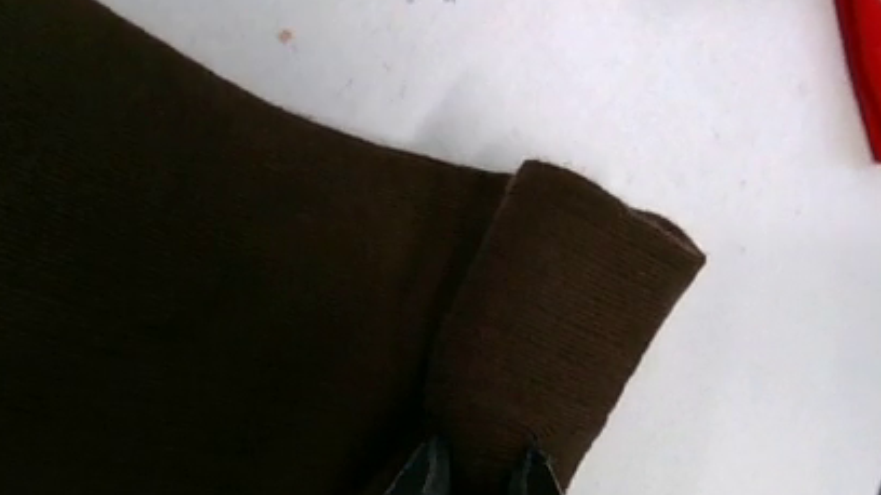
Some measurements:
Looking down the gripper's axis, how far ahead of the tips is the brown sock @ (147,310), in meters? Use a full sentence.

Only counting the approach direction, the brown sock @ (147,310) is forward of the fingertip plane by 0.008 meters.

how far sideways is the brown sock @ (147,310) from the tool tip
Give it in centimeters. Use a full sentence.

The lateral offset of the brown sock @ (147,310) from the gripper fingertips is 5.2 centimeters left.

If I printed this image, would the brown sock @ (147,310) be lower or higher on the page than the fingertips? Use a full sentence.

The brown sock @ (147,310) is higher in the image.

